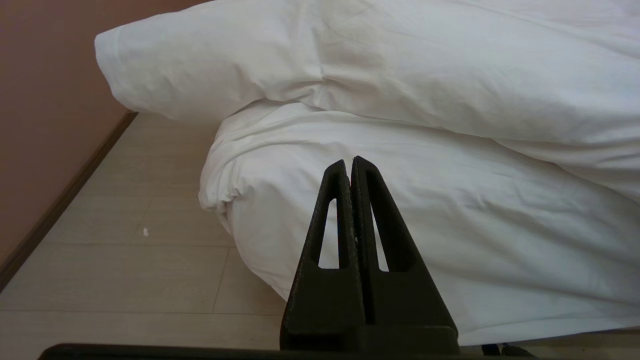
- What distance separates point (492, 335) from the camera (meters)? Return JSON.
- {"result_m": 0.470}
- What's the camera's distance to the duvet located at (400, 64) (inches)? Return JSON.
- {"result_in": 12.9}
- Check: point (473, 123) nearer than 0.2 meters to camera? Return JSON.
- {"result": false}
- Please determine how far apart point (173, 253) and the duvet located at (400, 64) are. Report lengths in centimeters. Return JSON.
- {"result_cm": 86.4}
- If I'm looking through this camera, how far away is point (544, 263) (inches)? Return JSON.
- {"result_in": 15.6}
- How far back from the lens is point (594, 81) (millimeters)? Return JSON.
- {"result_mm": 290}
